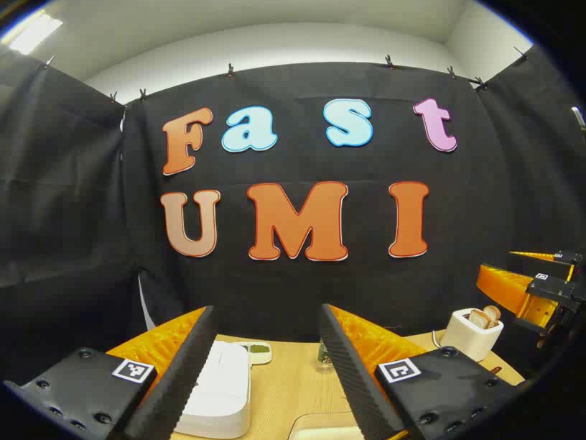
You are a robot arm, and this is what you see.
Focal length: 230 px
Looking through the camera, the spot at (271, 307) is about 0.87 metres away.
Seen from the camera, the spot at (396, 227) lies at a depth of 0.78 metres.
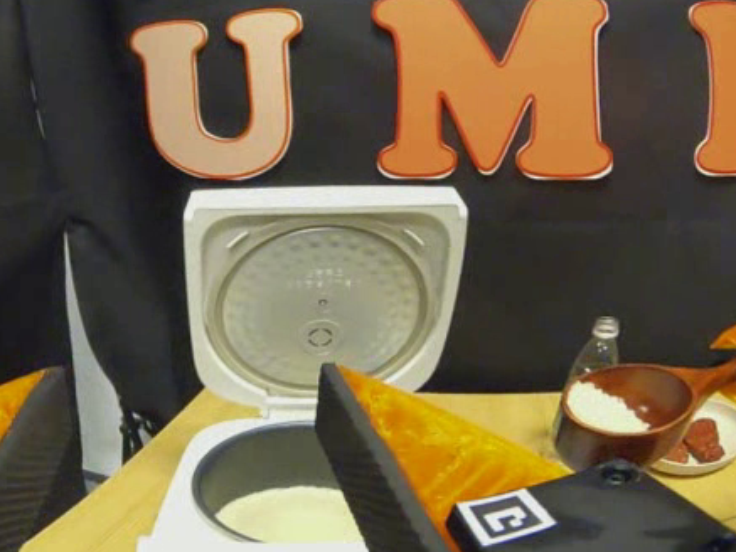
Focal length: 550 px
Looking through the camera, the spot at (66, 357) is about 1.13 metres away.
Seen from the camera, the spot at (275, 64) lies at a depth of 0.83 metres.
